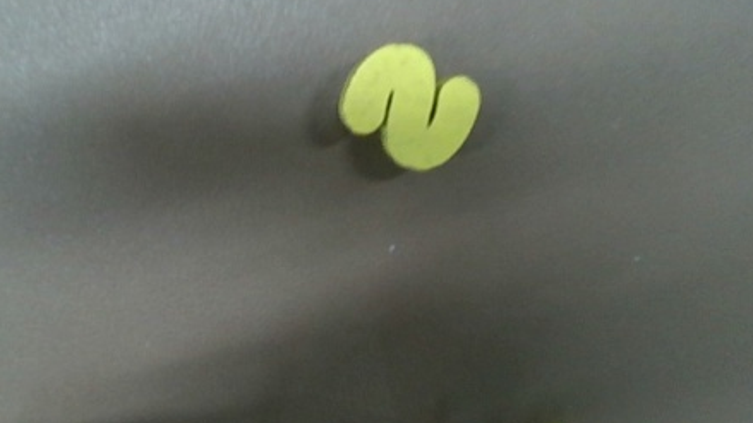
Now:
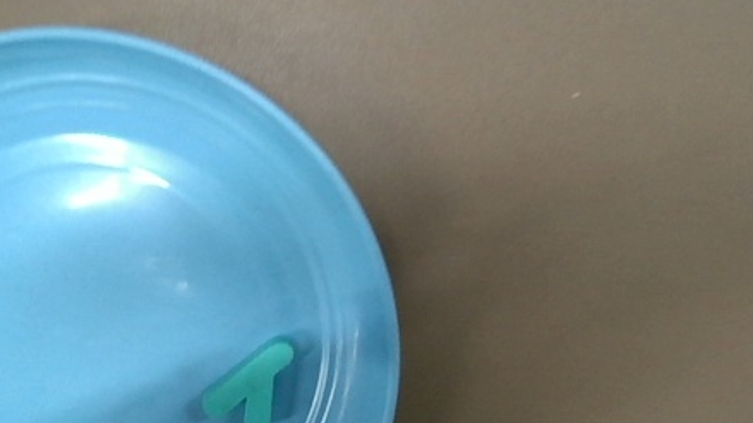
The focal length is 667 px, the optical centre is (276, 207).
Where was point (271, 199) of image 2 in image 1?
out of view
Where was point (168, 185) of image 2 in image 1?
out of view
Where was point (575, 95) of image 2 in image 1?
out of view
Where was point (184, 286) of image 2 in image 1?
out of view
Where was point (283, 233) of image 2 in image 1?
out of view
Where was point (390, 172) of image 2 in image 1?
out of view
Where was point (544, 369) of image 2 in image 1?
out of view
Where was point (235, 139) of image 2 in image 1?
out of view
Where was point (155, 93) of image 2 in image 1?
out of view
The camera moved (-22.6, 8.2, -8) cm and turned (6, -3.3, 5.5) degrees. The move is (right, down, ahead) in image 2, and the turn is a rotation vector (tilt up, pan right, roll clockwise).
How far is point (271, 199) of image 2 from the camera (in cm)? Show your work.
In image 1: out of view, so can't triangulate
Depth: about 20.5 cm
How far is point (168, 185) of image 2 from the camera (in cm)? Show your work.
In image 1: out of view, so can't triangulate
Depth: about 20.9 cm
